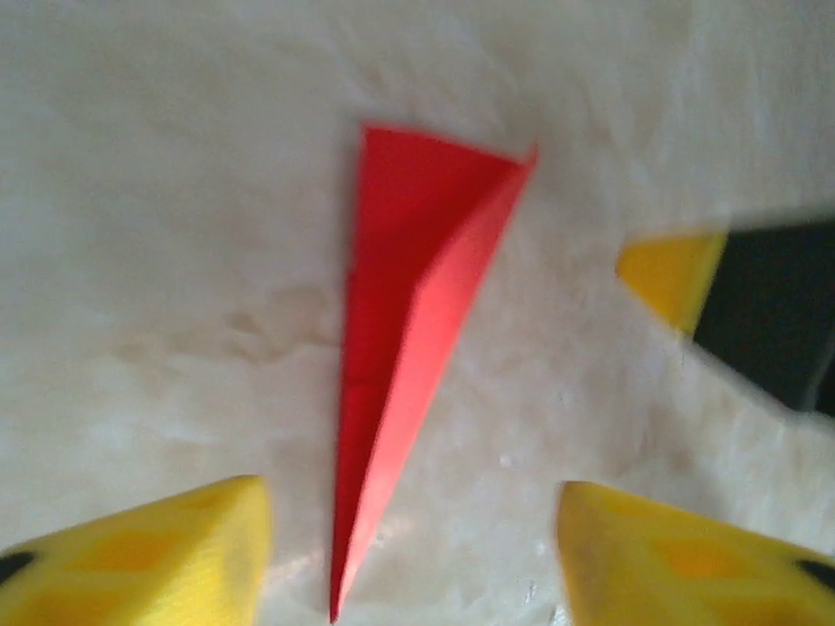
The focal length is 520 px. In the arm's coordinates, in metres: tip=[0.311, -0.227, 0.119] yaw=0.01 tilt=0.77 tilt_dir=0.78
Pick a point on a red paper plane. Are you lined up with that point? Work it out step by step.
Red paper plane: pixel (436, 202)
Going straight down, the gripper lands at: (239, 424)
Gap right in the picture ≈ 0.078 m
Gap up in the picture ≈ 0.089 m
Picture right, in the arm's axes = (cos(yaw), sin(yaw)) = (cos(0.01), sin(0.01)) = (1.000, 0.010)
Picture up, in the arm's axes = (-sin(yaw), cos(yaw)) = (-0.010, 1.000)
Move = gap right · picture right + gap up · picture up = 0.078 · (1.000, 0.010) + 0.089 · (-0.010, 1.000) = (0.077, 0.090) m
New position = tip + move = (0.311, -0.227) + (0.077, 0.090) = (0.388, -0.137) m
Length of the move = √(0.077² + 0.090²) = 0.118 m
Lined up (within 0.02 m)? 0.118 ≥ 0.02, so no
